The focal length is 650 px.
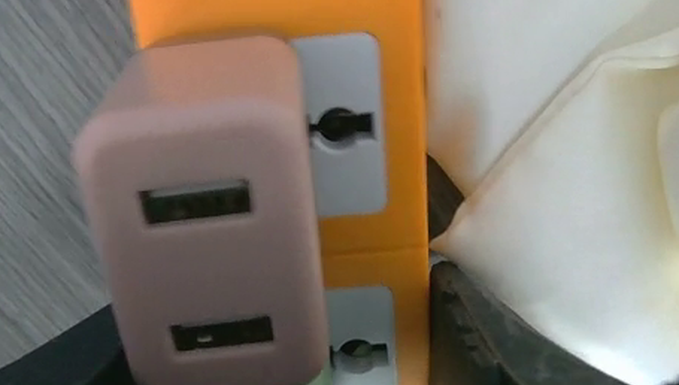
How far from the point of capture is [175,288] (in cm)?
7.9

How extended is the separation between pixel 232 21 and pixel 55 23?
64 mm

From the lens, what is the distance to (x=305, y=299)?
82 mm

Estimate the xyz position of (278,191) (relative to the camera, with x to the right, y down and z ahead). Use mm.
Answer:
(-7, 0, 76)

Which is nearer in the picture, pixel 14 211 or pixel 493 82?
pixel 493 82

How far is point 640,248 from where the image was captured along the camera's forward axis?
0.144m

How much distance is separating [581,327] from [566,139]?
0.151 feet

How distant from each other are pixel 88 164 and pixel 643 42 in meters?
0.111

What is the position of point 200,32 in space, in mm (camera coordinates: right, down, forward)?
(-21, -24, 96)

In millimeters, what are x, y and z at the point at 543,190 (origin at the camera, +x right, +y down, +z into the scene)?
(44, 0, 139)

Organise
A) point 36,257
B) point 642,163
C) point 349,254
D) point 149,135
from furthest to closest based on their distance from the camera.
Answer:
point 36,257
point 642,163
point 349,254
point 149,135

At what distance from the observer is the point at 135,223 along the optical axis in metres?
0.075

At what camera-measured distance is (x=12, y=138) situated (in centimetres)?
14.7

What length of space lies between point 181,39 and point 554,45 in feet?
0.249

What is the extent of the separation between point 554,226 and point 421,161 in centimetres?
4.8

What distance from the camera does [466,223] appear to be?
0.141 metres

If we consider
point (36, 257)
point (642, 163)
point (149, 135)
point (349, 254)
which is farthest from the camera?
point (36, 257)

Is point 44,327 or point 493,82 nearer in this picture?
point 493,82

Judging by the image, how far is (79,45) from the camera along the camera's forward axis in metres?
0.140

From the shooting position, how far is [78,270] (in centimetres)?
16.1

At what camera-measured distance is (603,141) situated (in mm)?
137

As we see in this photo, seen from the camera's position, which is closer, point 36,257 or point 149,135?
point 149,135
